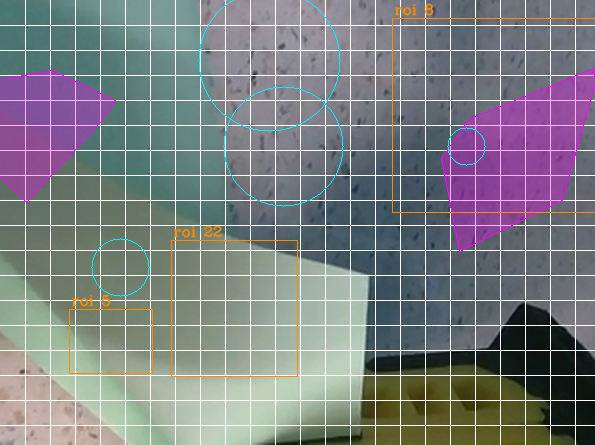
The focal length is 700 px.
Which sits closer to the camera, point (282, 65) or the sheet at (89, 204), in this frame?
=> sheet at (89, 204)
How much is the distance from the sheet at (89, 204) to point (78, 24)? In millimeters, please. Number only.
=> 29
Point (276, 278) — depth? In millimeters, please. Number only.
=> 117
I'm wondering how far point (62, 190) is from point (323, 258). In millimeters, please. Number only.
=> 92
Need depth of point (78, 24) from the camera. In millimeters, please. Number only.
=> 112
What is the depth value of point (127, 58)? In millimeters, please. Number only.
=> 121
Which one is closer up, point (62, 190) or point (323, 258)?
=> point (62, 190)
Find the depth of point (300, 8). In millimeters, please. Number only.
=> 156
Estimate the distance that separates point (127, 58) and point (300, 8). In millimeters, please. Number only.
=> 49
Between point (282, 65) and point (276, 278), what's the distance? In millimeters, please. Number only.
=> 58
